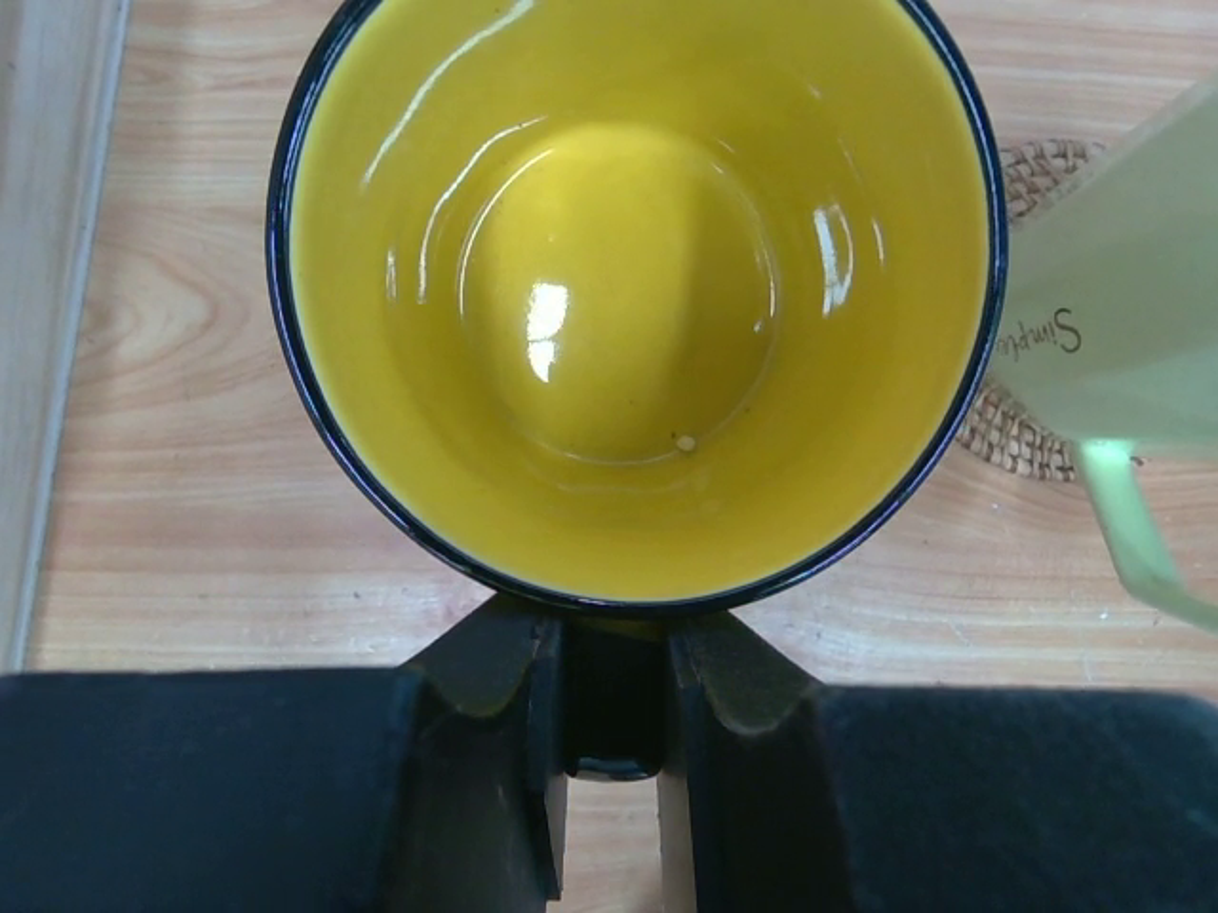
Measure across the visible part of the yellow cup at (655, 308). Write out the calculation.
Actual size ≈ 9.1 cm
Edge pixels: (275, 308), (998, 308)
Apparent size = 998 - 275 = 723 px
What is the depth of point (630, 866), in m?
0.221
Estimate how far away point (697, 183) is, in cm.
13.6
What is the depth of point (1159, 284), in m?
0.134
